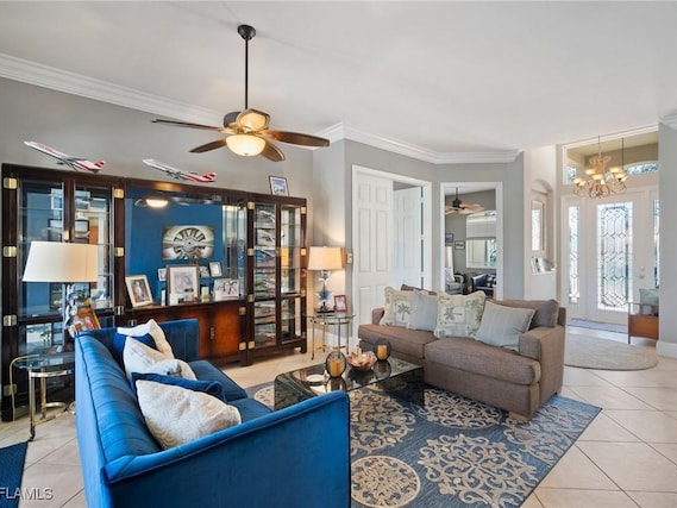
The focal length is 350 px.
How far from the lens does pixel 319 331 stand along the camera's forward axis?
196 inches

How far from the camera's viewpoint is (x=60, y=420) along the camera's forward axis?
9.04ft

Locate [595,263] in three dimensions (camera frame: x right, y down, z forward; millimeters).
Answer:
(4804, 177, 6380)

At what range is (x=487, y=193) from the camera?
8.26 m

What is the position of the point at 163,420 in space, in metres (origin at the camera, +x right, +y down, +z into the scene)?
(-0.60, 0.57, 1.23)

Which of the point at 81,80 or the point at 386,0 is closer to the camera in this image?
the point at 386,0

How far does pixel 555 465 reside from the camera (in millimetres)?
2085

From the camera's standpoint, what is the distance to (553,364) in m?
2.90

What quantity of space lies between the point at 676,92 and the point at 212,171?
501 centimetres

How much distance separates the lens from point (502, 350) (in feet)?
9.39

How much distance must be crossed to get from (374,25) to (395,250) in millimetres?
4036

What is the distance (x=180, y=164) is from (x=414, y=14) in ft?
9.31

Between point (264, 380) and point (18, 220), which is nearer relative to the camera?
point (18, 220)

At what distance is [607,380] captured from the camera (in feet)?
11.3

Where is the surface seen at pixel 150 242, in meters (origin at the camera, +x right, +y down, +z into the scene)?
(-1.90, -0.12, 3.63)

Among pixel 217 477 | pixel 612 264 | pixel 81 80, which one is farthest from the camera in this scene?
pixel 612 264

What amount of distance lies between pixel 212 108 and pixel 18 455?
11.2ft

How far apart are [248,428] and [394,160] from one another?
15.2 ft

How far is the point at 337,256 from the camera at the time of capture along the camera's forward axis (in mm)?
4312

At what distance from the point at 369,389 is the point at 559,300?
5782mm

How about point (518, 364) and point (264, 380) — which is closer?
point (518, 364)

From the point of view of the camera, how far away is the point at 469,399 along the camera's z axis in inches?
117

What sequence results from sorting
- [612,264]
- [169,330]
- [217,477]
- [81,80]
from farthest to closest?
[612,264] → [81,80] → [169,330] → [217,477]
